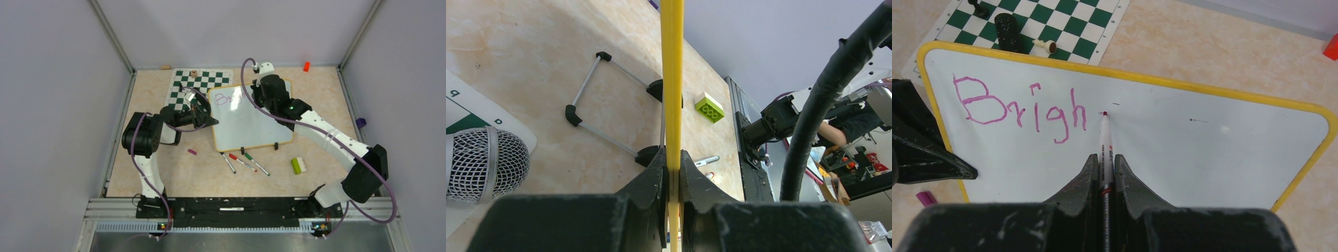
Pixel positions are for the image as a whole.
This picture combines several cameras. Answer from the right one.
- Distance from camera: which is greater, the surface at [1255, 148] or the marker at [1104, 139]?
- the surface at [1255, 148]
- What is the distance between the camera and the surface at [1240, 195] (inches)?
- 8.7 inches
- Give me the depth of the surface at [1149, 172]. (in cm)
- 22.5 centimetres
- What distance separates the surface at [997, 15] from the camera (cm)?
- 41.5 centimetres
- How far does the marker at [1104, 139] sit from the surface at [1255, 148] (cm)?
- 13.4 centimetres
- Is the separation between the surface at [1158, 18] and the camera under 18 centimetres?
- no
